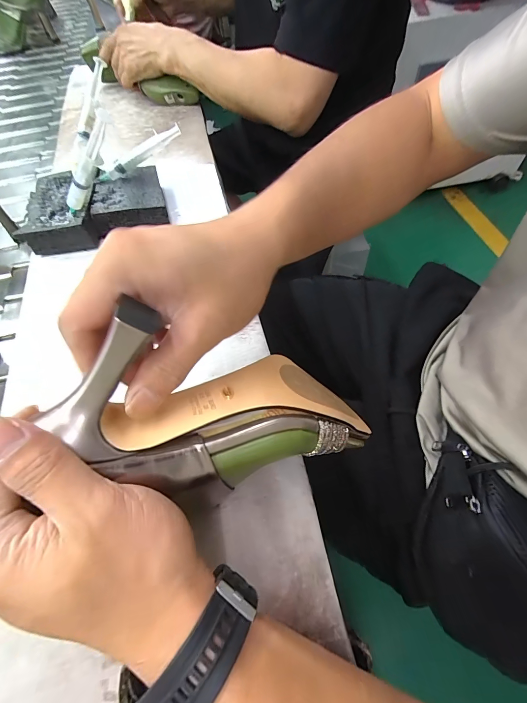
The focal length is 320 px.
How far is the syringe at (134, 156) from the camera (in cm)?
41.2
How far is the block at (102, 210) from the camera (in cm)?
41.9
